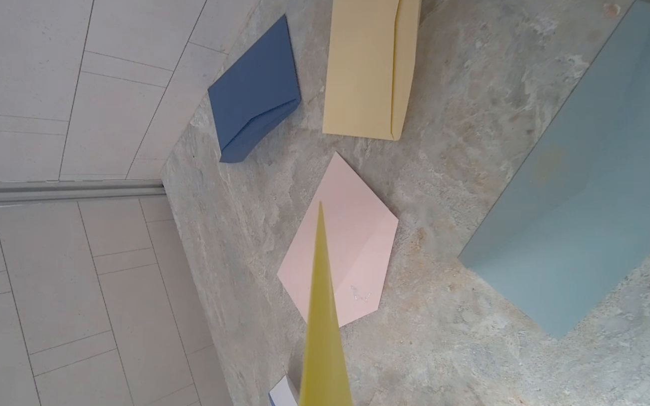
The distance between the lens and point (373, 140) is 16.3 inches.
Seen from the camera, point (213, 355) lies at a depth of 30.6 inches.
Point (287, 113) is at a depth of 19.7 inches.
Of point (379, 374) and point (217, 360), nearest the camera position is point (379, 374).
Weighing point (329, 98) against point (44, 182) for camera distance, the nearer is point (329, 98).
